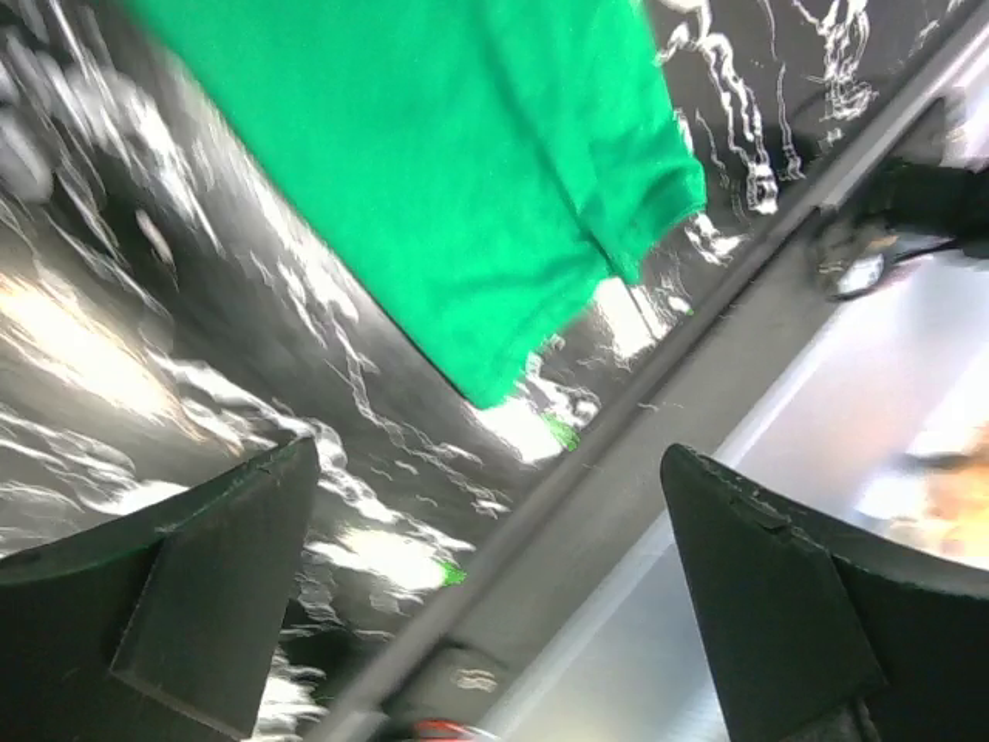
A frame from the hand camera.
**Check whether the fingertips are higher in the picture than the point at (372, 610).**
Yes.

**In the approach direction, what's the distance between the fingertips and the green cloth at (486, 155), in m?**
Close to 0.198 m.

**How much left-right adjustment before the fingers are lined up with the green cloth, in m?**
0.005 m to the left, approximately.

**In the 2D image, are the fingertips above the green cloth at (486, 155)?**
No.

